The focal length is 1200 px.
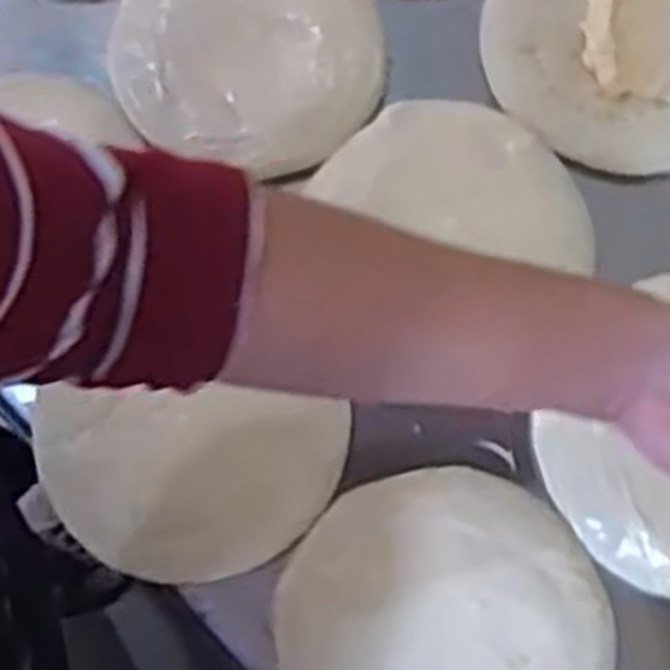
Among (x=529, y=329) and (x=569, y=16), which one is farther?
(x=569, y=16)

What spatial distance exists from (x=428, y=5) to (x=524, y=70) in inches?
2.77

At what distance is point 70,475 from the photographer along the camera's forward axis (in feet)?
1.916

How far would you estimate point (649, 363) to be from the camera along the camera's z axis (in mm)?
473

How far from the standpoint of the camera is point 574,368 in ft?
1.557

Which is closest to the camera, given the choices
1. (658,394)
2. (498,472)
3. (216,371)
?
(216,371)

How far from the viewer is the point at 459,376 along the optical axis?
46.4 cm

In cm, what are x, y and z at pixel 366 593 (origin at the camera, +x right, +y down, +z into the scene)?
(1.4, 11.3, 54.9)

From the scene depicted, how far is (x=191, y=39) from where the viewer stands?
632 mm

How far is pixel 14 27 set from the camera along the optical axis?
2.174 ft

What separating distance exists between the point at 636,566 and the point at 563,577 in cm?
4.0

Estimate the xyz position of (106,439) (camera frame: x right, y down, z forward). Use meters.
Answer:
(-0.109, 0.049, 0.586)

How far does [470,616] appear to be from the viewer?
1.784ft

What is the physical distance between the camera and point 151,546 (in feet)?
1.877

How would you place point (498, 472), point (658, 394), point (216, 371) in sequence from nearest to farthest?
point (216, 371) → point (658, 394) → point (498, 472)

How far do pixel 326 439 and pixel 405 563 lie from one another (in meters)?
0.070

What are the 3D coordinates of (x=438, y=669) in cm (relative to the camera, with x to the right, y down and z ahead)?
(4.5, 14.3, 53.9)

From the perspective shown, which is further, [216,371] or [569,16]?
[569,16]

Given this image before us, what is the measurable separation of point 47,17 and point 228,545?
1.021 ft

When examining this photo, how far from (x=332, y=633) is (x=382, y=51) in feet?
0.996

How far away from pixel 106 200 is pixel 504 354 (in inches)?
6.53

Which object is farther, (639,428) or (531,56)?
(531,56)

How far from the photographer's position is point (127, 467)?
1.901 feet
